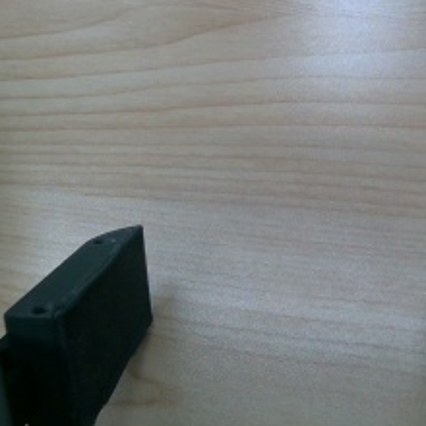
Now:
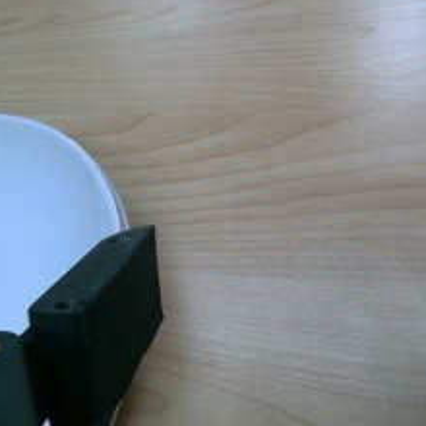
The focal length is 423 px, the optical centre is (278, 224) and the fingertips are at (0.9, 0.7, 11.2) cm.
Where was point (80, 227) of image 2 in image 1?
out of view
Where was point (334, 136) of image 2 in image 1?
[238, 40]
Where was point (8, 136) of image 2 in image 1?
out of view
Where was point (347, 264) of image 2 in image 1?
[236, 186]
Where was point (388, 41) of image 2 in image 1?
out of view
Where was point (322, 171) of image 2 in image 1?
[218, 77]
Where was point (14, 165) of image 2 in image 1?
out of view
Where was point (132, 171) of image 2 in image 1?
out of view
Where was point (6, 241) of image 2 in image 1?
out of view
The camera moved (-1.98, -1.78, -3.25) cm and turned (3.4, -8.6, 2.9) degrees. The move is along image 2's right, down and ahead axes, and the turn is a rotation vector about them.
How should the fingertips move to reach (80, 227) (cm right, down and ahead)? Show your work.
Same point in image 1: out of view, so can't triangulate
Estimated depth ≈ 16.5 cm
Right of the camera = (x − centre x) × depth ÷ focal length = (80 − 278) × 16.5 ÷ 423 = -7.7 cm
Down from the camera = (y − centre y) × depth ÷ focal length = (227 − 224) × 16.5 ÷ 423 = 0.1 cm
Offset = (right, down, depth) − fingertips = (-7.7, 0.1, 16.5) − (0.9, 0.7, 11.2) = (-8.6, -0.6, 5.3) cm
Between the fingers? no
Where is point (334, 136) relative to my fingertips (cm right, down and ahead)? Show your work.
Same point in image 1: (238, 40)
Lens distortion: small
Without the rotation = (238, 40) rotated by (-3.4, 8.6, -2.9) degrees = (293, 70)
Parallax in y = 70 − 136 = -66 px
Pixels from centre = 70 − 224 = -154 px
Depth = (focal length × move down − pixels from centre × move ahead) ÷ parallax = (423 × (-1.78) − (-154) × (-3.25)) ÷ (-66) = (-752.94 − 500.5) ÷ (-66) = -1253.44 ÷ (-66) = 19.0 cm
Right of the camera = (x − centre x) × depth ÷ focal length = (334 − 278) × 19.0 ÷ 423 = 2.5 cm
Down from the camera = (y − centre y) × depth ÷ focal length = (136 − 224) × 19.0 ÷ 423 = -4.0 cm
Offset = (right, down, depth) − fingertips = (2.5, -4.0, 19.0) − (0.9, 0.7, 11.2) = (1.6, -4.7, 7.8) cm
Between the fingers? no
